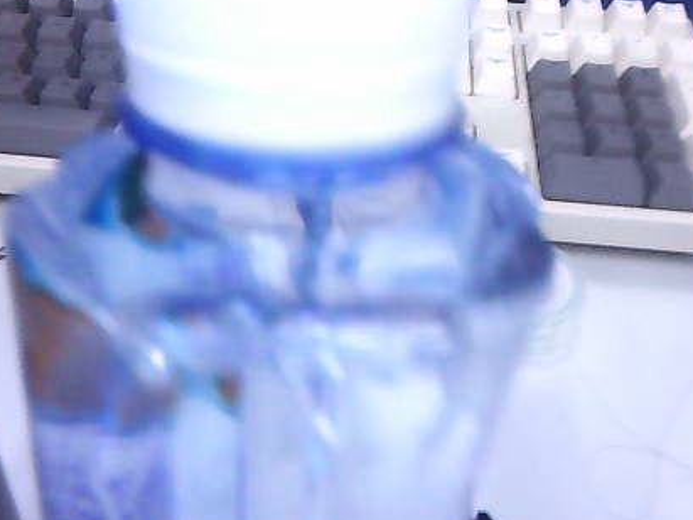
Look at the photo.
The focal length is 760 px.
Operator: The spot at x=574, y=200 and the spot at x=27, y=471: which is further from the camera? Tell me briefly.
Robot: It's the spot at x=574, y=200.
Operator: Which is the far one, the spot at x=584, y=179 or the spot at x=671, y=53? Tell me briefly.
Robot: The farther one is the spot at x=671, y=53.
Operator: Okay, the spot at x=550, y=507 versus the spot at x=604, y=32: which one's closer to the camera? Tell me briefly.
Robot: It looks like the spot at x=550, y=507 is nearer.
